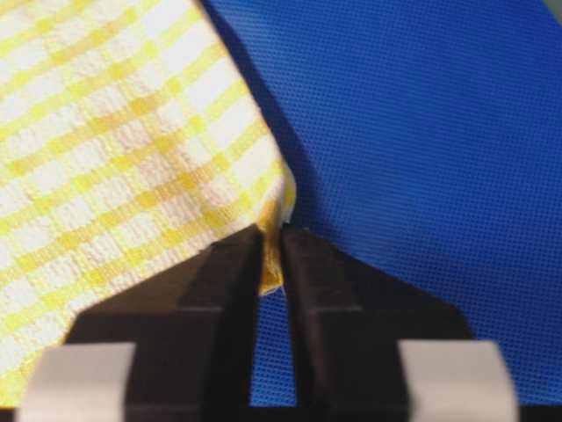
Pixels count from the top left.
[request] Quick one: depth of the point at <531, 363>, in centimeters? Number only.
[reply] 17
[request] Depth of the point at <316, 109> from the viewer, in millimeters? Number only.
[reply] 182
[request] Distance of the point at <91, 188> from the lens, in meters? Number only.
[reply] 0.18
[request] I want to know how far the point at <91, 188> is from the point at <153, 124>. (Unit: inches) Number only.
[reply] 1
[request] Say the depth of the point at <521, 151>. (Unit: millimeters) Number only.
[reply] 179
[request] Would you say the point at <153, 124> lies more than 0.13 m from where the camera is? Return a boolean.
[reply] True
